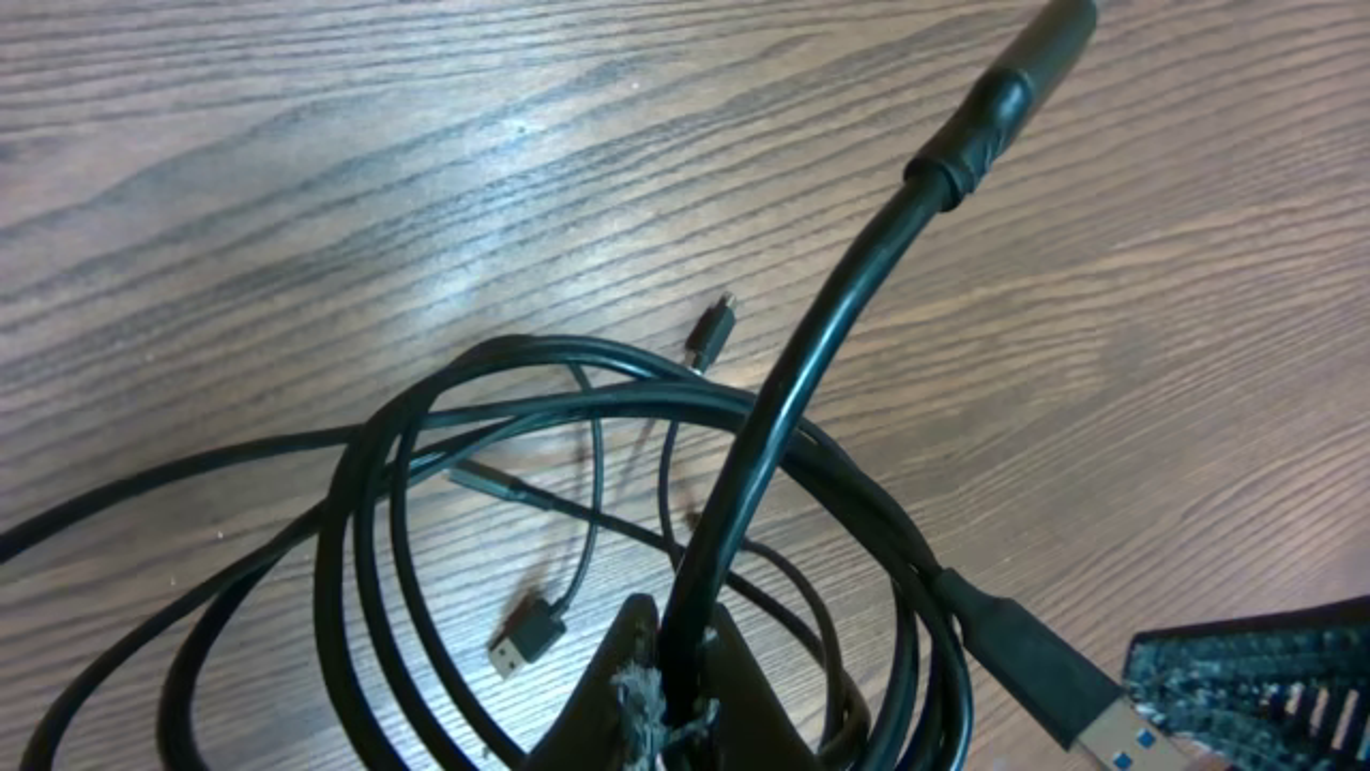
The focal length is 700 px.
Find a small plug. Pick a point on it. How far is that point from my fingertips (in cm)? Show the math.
Where the fingertips would meet: pixel (680, 633), depth ≈ 9.5 cm
Small plug: pixel (536, 628), depth ≈ 26.1 cm
Forward = object depth - fingertip depth = 26.1 - 9.5 = 16.6 cm
Right of the fingertips ≈ -5.6 cm
Down from the fingertips ≈ 5.7 cm
Distance = √(forward² + right² + down²) = √(16.6² + (-5.6)² + 5.7²) = 18.4 cm
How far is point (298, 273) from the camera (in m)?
0.22
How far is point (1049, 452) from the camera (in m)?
0.36
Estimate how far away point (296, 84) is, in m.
0.21
